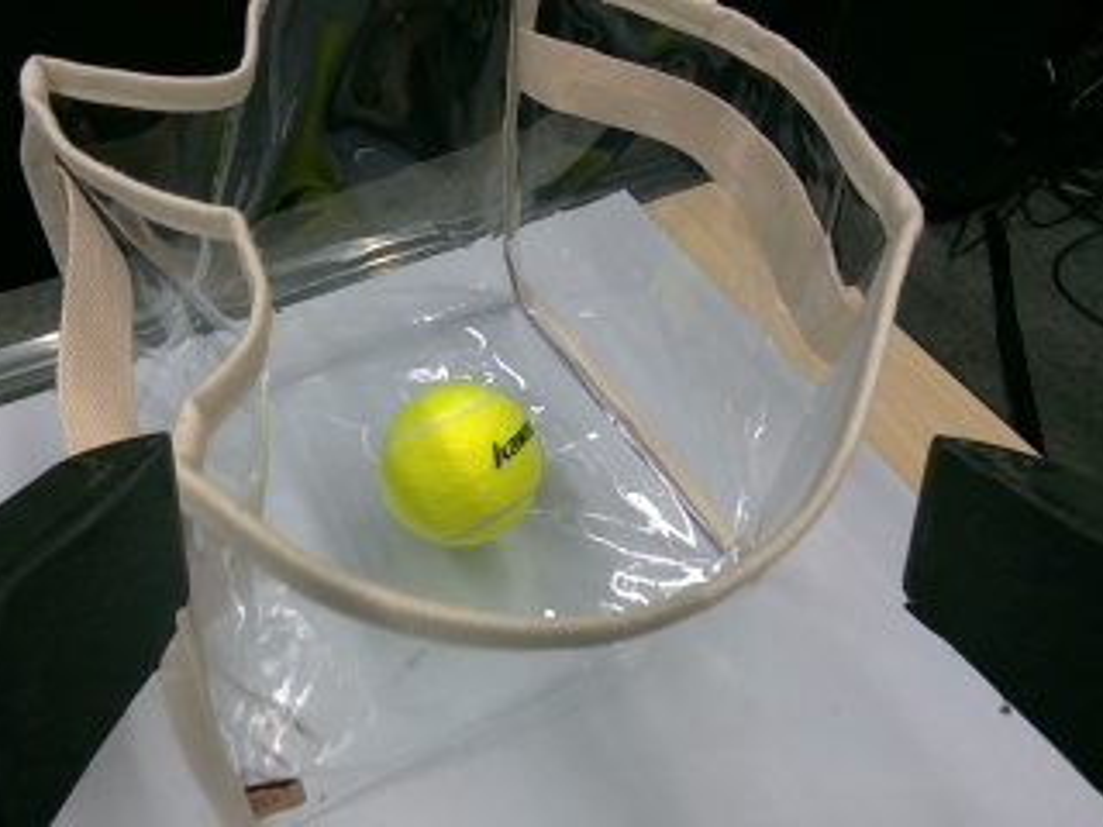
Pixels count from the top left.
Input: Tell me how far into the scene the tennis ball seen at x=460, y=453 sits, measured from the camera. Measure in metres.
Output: 0.292 metres
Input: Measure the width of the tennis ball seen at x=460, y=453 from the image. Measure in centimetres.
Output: 6.3 centimetres
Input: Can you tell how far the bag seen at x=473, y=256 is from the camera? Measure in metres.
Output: 0.465 metres
